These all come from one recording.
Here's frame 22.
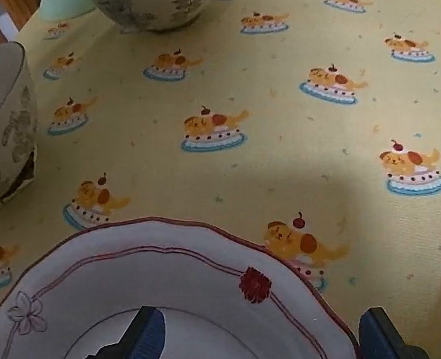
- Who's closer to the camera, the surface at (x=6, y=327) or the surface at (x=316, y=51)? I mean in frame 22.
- the surface at (x=6, y=327)
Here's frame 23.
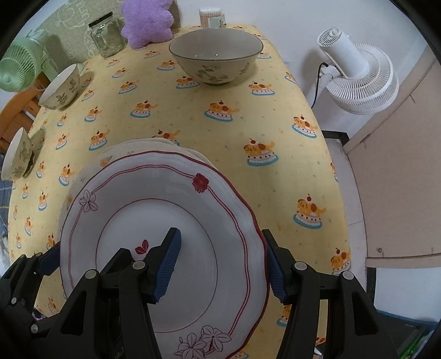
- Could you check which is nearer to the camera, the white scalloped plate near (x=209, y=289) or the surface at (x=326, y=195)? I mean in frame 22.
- the white scalloped plate near (x=209, y=289)
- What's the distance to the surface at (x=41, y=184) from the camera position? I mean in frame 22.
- 206mm
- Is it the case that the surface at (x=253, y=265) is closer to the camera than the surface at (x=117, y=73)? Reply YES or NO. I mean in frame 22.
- YES
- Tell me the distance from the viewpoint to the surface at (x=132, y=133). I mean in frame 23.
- 200mm
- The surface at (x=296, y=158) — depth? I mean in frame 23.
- 186mm
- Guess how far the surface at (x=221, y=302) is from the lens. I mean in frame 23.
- 95mm
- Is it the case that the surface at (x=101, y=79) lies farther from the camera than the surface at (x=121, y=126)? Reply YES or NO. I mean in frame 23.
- YES
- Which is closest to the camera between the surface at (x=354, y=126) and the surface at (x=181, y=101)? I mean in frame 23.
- the surface at (x=181, y=101)
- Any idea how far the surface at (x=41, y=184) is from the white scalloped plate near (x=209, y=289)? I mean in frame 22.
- 145mm
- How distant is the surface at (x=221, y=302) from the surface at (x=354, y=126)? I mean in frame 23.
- 1293mm
